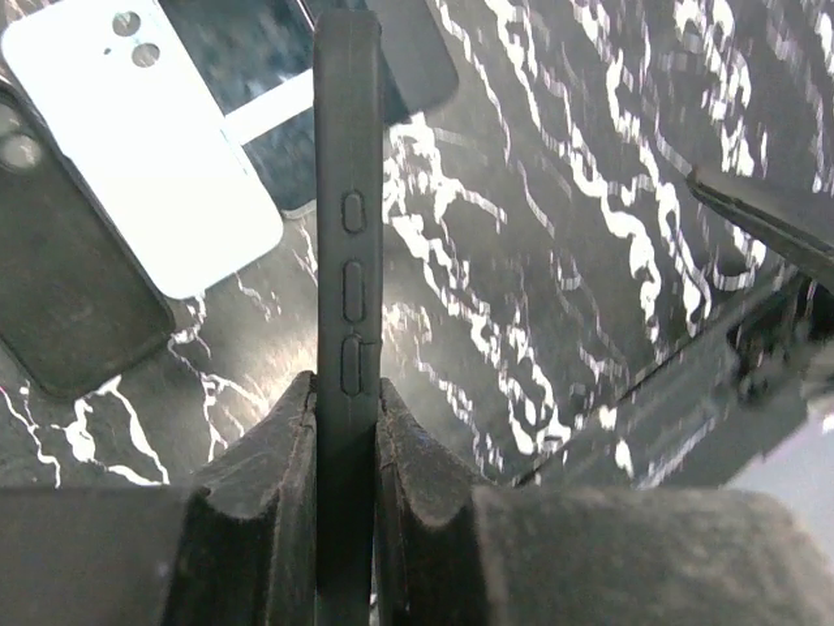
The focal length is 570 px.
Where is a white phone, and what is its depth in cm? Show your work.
Pixel: (98, 59)
Edges: (80, 173), (211, 94)
Apparent span = √((211 - 80)² + (173 - 94)²) = 153 px
Actual span ≈ 7.8 cm
Distance = focal length · actual span / apparent span = 570 · 7.8 / 153 = 29.1 cm
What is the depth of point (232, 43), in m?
0.300
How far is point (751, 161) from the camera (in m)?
0.440
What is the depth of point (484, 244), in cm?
36.4
